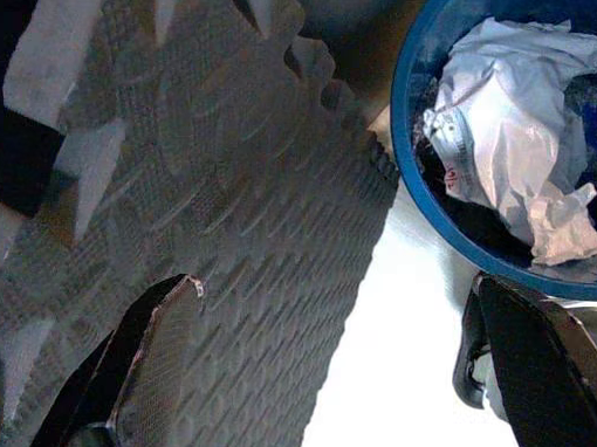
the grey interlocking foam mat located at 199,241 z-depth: 17.2 centimeters.
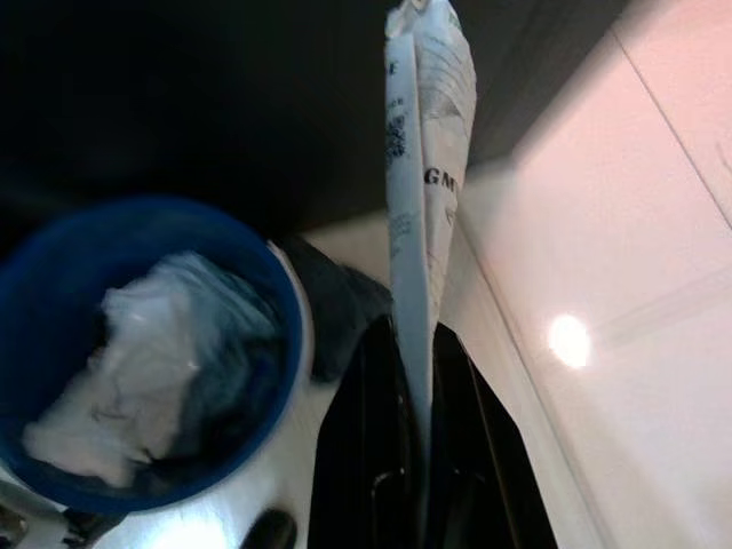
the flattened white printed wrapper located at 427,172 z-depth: 9.9 centimeters.
